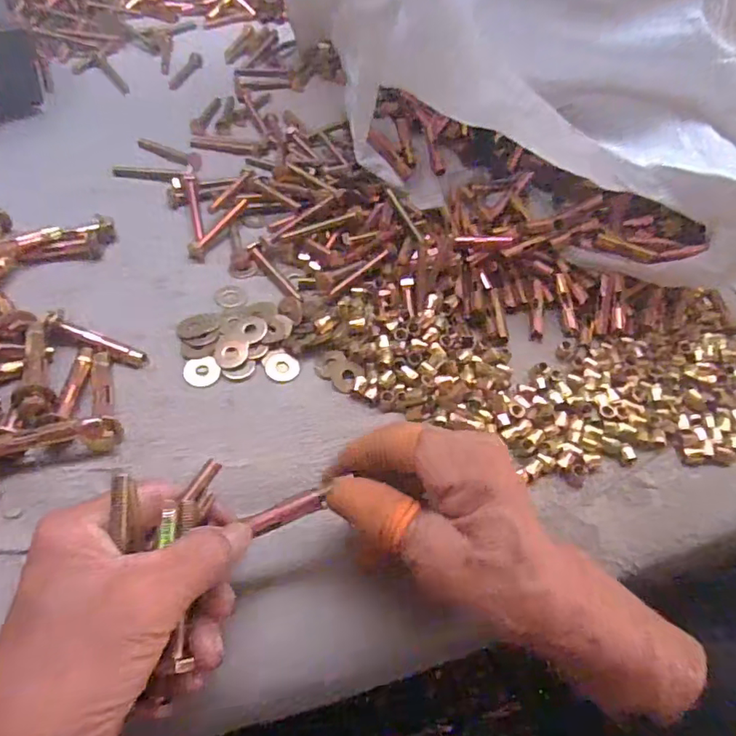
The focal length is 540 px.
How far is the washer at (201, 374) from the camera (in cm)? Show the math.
Edges: (182, 372), (221, 372)
Real size ≈ 2.4 cm
Apparent size = 221 - 182 = 39 px
Distance = focal length × real size / apparent size = 540 × 2.4 / 39 = 33.2 cm
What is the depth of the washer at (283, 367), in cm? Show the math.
Edges: (262, 366), (300, 366)
Real size ≈ 2.4 cm
Apparent size = 300 - 262 = 38 px
Distance = focal length × real size / apparent size = 540 × 2.4 / 38 = 34.1 cm
